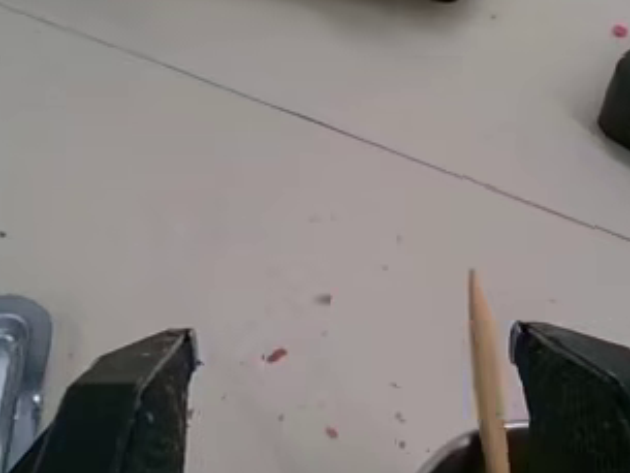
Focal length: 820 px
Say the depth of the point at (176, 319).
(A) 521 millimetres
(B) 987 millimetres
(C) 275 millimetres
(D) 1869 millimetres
C

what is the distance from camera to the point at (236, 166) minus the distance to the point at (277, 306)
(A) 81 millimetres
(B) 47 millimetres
B

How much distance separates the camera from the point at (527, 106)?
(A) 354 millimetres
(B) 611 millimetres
A

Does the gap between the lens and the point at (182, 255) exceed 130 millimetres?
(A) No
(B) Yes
B

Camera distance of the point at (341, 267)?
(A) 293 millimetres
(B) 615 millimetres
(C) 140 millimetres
A

